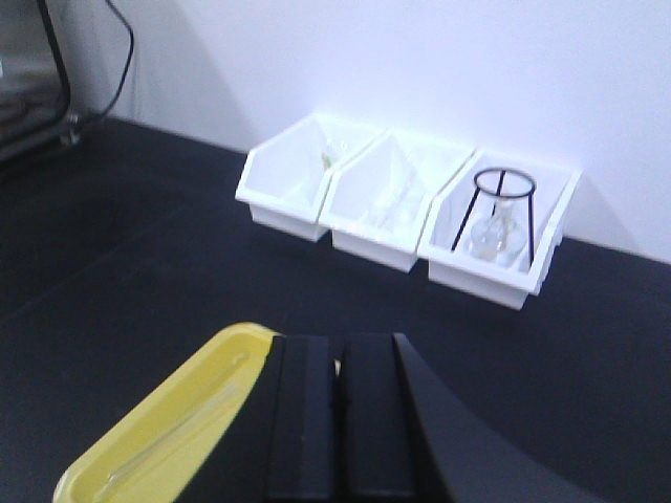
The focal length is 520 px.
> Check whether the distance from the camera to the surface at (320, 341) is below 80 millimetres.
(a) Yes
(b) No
b
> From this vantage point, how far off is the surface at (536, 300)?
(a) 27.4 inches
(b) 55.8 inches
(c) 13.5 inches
a
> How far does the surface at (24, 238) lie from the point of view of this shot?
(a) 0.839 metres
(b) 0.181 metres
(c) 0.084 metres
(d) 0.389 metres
a
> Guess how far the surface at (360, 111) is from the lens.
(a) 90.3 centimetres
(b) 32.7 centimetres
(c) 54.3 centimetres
a
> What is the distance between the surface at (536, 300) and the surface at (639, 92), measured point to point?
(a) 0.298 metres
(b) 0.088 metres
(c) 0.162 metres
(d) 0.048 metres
a
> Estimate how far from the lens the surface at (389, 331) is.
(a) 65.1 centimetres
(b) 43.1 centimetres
a
